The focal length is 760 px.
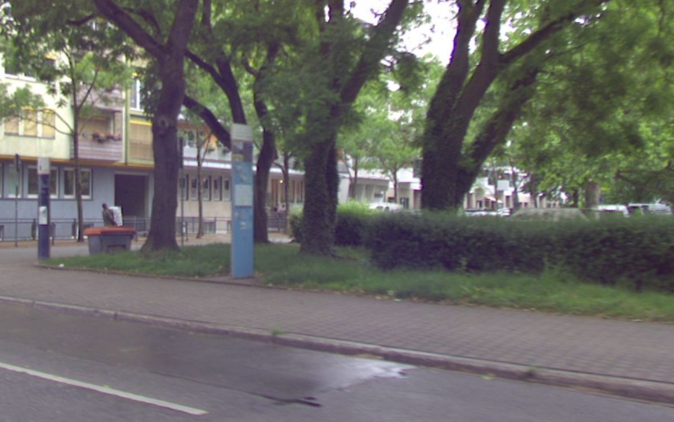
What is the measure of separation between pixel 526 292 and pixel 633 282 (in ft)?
7.18

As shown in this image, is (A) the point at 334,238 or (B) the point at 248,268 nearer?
(B) the point at 248,268

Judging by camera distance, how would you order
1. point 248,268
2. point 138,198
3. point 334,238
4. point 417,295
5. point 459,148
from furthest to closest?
point 138,198
point 459,148
point 334,238
point 248,268
point 417,295

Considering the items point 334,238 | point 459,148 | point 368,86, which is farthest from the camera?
point 459,148

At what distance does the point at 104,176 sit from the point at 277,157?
2308cm

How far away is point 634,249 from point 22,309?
960 centimetres

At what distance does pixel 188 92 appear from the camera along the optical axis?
19.4 meters

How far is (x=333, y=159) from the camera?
59.2 ft

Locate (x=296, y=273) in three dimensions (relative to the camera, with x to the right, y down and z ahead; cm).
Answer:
(-72, 104, 1329)

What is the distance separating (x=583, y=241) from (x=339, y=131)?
174 inches

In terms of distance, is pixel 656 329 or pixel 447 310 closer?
pixel 656 329

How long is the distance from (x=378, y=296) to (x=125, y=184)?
128ft

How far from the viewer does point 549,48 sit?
19489 mm

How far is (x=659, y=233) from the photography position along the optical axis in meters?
13.1

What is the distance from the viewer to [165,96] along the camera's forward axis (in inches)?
670

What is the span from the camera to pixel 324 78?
16.1m

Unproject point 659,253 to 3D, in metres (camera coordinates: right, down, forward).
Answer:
(4.84, 0.61, 13.18)

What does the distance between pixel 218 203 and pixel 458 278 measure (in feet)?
139

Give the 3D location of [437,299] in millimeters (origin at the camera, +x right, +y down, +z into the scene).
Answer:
(1389, 1227, 11695)

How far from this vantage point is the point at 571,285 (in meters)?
12.3

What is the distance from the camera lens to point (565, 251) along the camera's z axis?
1361cm

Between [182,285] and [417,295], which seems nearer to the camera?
[417,295]

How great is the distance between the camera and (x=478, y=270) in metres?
14.8
